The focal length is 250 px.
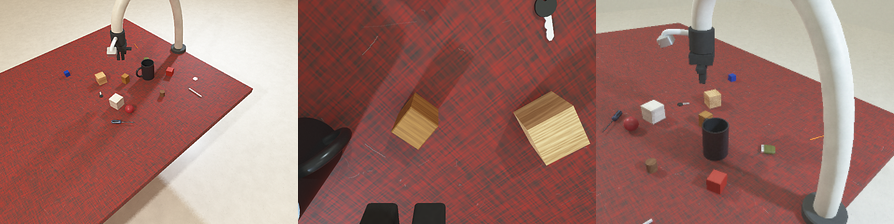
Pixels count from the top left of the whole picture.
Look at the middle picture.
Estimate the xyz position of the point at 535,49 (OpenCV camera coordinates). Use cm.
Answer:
(8.3, -5.8, 23.1)

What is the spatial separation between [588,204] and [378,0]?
1.072ft

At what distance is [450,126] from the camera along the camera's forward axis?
0.843ft

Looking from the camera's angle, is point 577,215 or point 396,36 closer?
point 396,36

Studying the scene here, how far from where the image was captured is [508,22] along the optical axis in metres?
0.221

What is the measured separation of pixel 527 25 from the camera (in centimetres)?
22.3

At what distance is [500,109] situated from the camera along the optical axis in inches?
9.91

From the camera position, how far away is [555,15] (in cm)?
22.0

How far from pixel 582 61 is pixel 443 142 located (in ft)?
0.523

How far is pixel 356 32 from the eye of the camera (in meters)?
0.220

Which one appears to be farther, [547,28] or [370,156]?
[370,156]

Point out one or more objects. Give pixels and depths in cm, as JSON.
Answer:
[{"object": "block", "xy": [416, 121], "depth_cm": 20.7}, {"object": "mug", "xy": [309, 147], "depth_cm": 21.2}, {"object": "cube", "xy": [552, 127], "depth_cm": 21.3}, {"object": "key", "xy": [546, 13], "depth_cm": 21.7}]

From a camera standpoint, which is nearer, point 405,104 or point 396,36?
point 396,36

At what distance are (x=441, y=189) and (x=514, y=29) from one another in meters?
0.189

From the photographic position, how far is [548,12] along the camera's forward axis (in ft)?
0.711

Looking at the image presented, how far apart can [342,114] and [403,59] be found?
0.084 m

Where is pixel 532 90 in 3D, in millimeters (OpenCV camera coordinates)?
(86, -21, 246)

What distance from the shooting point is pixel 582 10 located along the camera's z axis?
22.0cm
